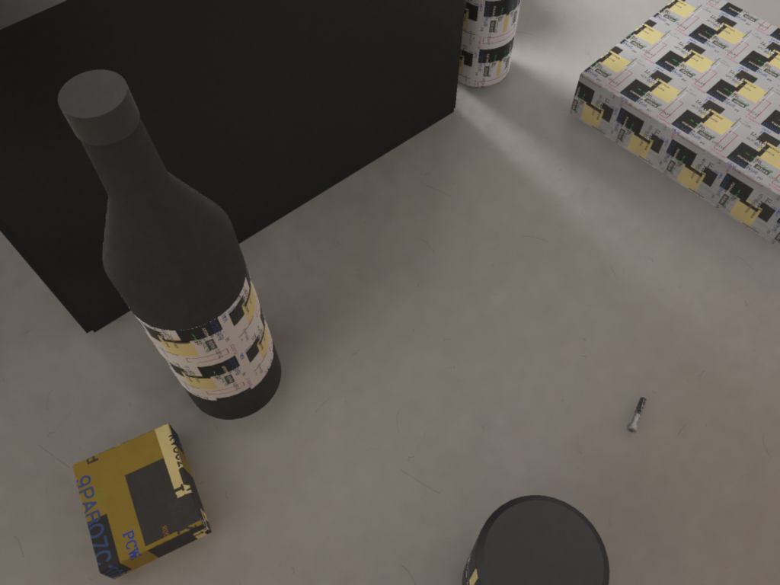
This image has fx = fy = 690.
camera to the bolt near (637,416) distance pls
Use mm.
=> Around 530 millimeters.
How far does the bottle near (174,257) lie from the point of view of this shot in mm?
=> That's 368 millimeters.
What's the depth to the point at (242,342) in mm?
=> That's 457 millimeters.
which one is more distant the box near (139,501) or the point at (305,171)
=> The point at (305,171), by depth.
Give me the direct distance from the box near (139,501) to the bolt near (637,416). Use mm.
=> Around 372 millimeters.
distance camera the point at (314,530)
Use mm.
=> Somewhere near 496 millimeters.
